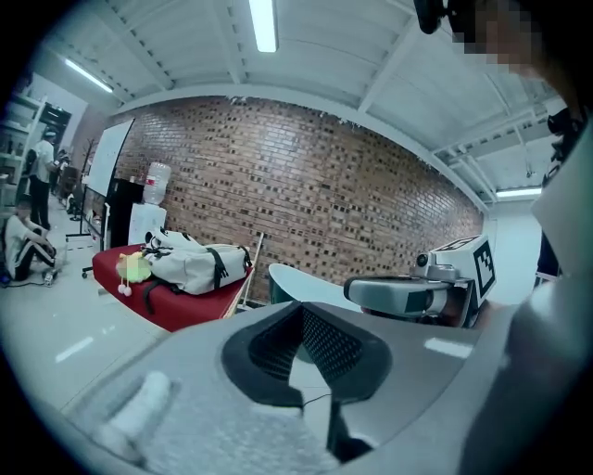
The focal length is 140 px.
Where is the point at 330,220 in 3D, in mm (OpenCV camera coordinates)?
(330, -138, 1451)

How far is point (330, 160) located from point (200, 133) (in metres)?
1.608

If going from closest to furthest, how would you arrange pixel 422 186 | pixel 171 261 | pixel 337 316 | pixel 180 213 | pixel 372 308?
pixel 337 316, pixel 372 308, pixel 171 261, pixel 180 213, pixel 422 186

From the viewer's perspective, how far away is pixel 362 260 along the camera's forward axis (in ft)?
4.930

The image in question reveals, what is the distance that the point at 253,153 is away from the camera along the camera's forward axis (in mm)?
1355

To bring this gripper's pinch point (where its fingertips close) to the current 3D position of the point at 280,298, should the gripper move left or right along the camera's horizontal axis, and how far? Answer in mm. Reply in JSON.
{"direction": "left", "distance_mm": 130}

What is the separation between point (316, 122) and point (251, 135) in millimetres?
759

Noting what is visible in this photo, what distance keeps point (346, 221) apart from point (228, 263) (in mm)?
1284

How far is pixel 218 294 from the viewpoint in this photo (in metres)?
0.413

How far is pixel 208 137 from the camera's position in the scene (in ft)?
4.267

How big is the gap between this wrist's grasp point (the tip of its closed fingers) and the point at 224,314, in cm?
36.5

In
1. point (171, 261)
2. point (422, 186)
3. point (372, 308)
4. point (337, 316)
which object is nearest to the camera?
point (337, 316)

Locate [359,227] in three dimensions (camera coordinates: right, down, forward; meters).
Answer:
(0.663, -0.063, 1.477)

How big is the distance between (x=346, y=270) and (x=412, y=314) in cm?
150.3

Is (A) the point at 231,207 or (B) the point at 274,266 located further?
(A) the point at 231,207

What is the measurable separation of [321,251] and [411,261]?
4.217 ft

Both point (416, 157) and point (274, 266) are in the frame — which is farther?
point (416, 157)

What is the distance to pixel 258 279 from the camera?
4.721 ft

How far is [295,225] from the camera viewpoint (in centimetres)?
143.1

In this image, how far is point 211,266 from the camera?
15.44 inches

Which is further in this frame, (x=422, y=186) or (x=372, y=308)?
(x=422, y=186)

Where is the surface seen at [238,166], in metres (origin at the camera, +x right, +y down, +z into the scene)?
(-0.649, -0.719, 1.354)

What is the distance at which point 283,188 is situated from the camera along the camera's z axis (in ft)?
4.599

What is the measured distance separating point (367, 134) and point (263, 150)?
4.179ft

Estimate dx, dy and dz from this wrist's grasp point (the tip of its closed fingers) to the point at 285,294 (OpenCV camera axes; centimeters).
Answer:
(-8.9, 32.2, 70.6)

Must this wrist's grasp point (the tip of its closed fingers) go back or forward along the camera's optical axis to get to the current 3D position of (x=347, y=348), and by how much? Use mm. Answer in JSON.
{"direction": "back", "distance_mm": 51}

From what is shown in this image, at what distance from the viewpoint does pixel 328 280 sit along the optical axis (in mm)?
1489
